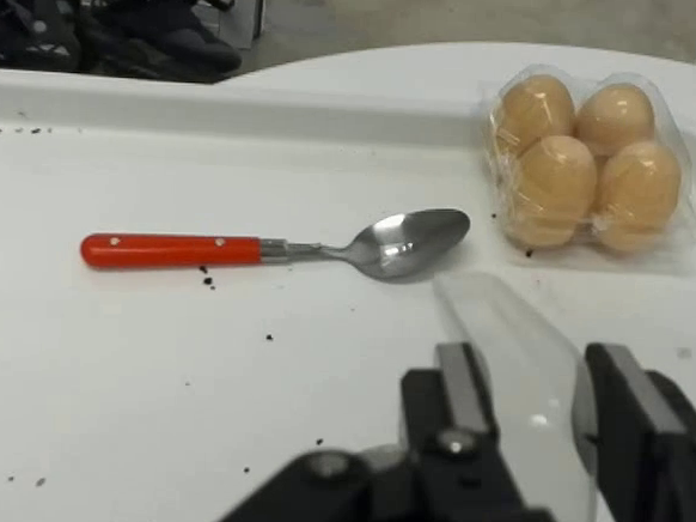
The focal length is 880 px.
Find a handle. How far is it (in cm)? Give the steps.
Position in the image: (109, 250)
Endpoints: (80, 251), (261, 251)
Apparent span = 261 - 80 = 181 px
Real span ≈ 8.4 cm
Distance from the camera = focal length · real span / apparent span = 880 · 8.4 / 181 = 40.8 cm
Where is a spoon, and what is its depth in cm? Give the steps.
Position in the image: (401, 244)
Endpoints: (93, 267), (460, 240)
Apparent span = √((460 - 93)² + (267 - 240)²) = 368 px
Real span ≈ 17.9 cm
Distance from the camera = focal length · real span / apparent span = 880 · 17.9 / 368 = 42.8 cm
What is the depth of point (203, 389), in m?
0.39
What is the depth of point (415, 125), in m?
0.50
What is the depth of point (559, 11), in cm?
196.9
